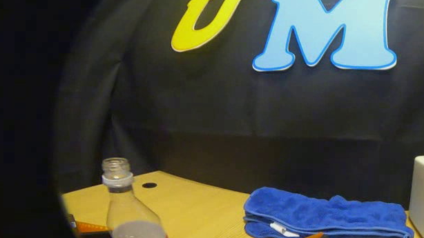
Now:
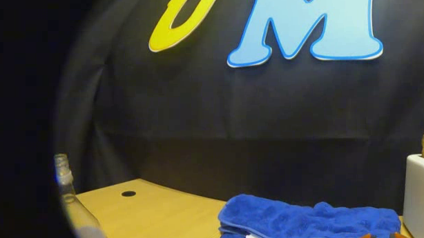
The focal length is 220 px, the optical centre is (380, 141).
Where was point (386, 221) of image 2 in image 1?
[393, 214]
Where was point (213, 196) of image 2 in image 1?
[235, 189]
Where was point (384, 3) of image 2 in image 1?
[398, 14]
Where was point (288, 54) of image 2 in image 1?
[310, 62]
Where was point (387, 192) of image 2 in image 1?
[395, 189]
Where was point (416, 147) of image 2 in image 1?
[423, 149]
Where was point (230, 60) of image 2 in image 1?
[255, 64]
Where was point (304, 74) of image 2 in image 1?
[324, 80]
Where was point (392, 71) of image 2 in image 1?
[404, 80]
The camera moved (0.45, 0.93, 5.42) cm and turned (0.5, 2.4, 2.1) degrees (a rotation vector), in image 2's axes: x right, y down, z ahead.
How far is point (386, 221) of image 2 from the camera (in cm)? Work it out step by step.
Same point in image 1: (393, 214)
Lens distortion: too large to triangulate
Depth by eye ≈ 37.8 cm
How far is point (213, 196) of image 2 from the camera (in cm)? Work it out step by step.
Same point in image 1: (235, 189)
Lens distortion: too large to triangulate
Depth by eye ≈ 42.3 cm
